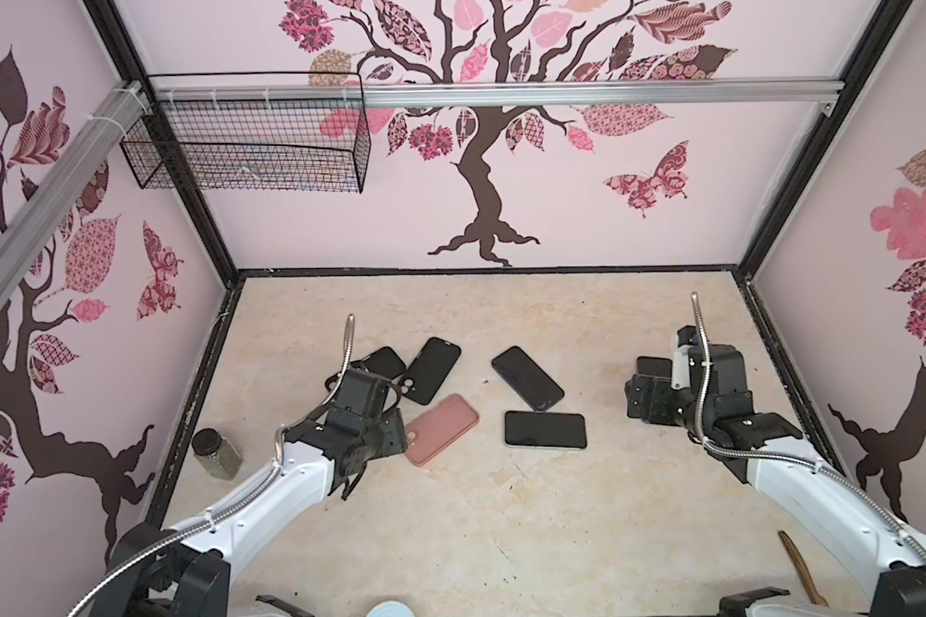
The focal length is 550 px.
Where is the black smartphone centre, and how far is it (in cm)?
(514, 365), 108.2 cm
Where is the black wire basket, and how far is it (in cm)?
(311, 146), 82.1 cm
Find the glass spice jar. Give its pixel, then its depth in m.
(209, 448), 0.858 m
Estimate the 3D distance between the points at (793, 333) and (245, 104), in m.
1.158
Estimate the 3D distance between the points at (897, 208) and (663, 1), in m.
0.490
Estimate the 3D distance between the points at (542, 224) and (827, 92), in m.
0.560
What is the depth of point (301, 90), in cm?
92.3
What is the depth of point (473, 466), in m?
0.943
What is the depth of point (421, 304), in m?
1.184
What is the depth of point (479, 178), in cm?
111.6
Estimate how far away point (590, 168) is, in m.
1.096
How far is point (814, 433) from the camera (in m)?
1.030
